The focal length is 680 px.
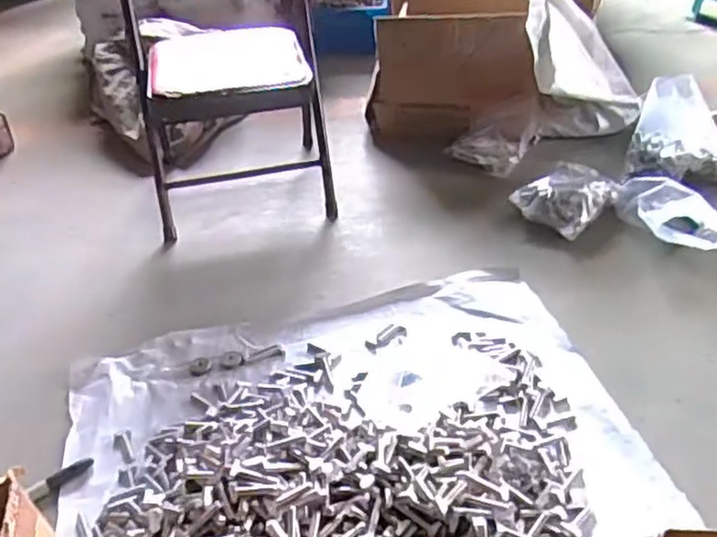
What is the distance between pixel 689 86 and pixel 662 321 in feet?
1.445

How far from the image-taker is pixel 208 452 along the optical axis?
0.792 m

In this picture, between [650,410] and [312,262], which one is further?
[312,262]

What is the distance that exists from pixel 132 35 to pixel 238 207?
0.363 metres

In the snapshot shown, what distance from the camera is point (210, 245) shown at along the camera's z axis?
126.2 centimetres

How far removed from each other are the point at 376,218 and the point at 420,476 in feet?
2.026

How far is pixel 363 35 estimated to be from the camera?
1.878 m

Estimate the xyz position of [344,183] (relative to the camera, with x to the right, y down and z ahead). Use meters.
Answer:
(-0.029, -0.173, 1.388)

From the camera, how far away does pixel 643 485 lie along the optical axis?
0.789 metres

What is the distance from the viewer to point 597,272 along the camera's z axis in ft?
3.754

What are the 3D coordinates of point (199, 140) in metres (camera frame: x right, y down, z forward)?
(-0.357, -0.287, 1.524)

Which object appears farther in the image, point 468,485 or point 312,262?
point 312,262

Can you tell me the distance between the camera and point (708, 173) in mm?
1300

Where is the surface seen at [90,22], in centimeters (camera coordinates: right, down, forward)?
(-72.9, -66.9, 185.1)

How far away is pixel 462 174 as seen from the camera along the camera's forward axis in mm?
1413

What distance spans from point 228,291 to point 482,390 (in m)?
0.485

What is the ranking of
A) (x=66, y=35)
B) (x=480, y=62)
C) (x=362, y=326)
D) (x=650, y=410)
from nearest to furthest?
(x=650, y=410), (x=362, y=326), (x=480, y=62), (x=66, y=35)

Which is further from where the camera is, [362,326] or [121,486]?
[362,326]

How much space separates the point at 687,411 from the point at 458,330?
327 millimetres

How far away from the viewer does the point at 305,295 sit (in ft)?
3.735

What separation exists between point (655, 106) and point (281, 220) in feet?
2.351

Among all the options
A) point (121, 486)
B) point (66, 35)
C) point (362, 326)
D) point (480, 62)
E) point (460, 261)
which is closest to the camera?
point (121, 486)

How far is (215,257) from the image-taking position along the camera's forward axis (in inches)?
48.52
